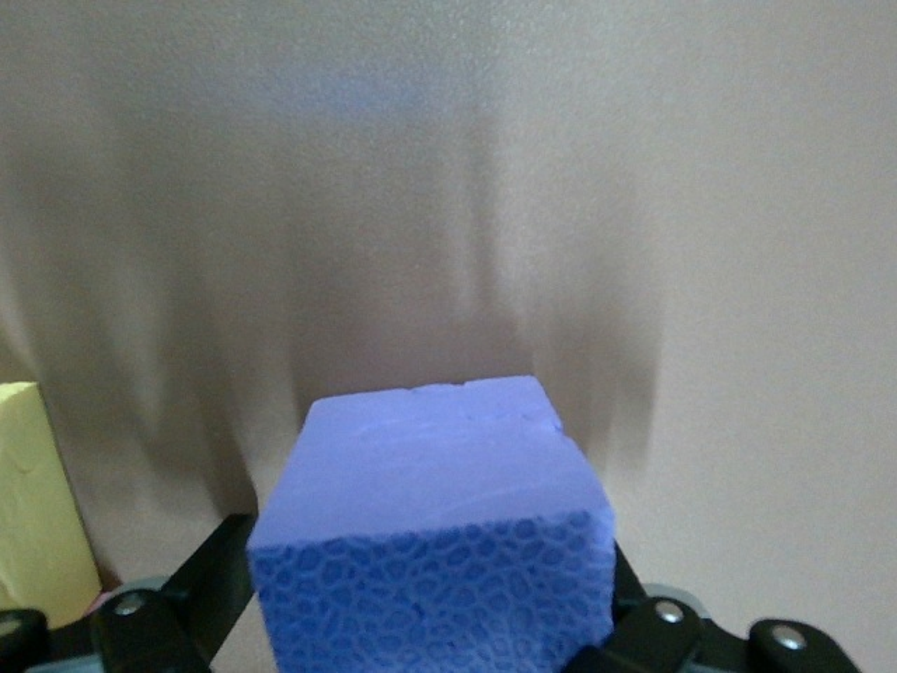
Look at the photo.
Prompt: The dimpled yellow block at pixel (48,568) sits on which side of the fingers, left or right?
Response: Left, judging by the image.

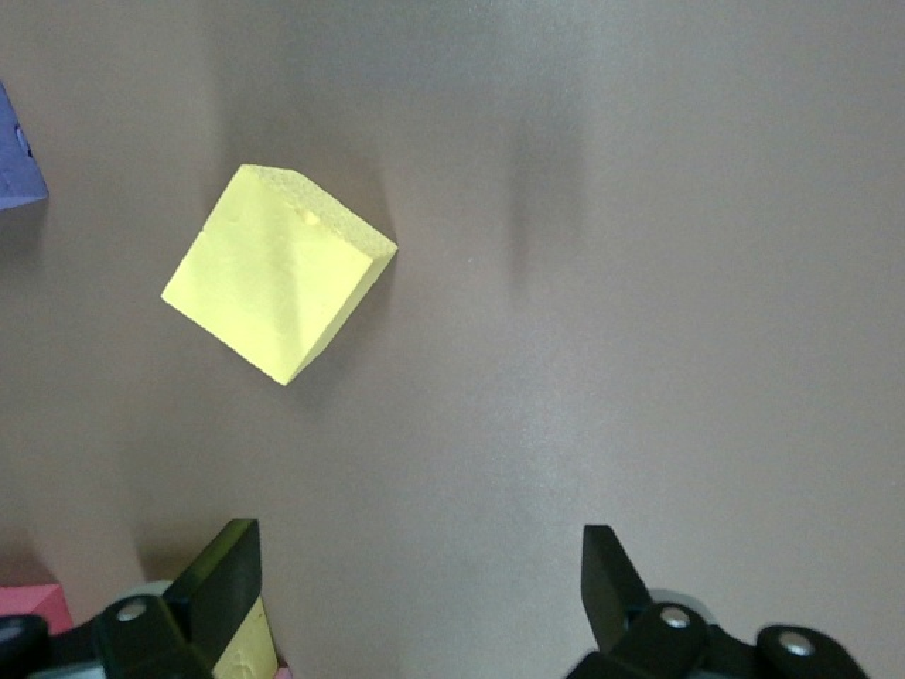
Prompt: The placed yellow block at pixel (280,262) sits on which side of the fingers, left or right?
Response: Left, judging by the image.

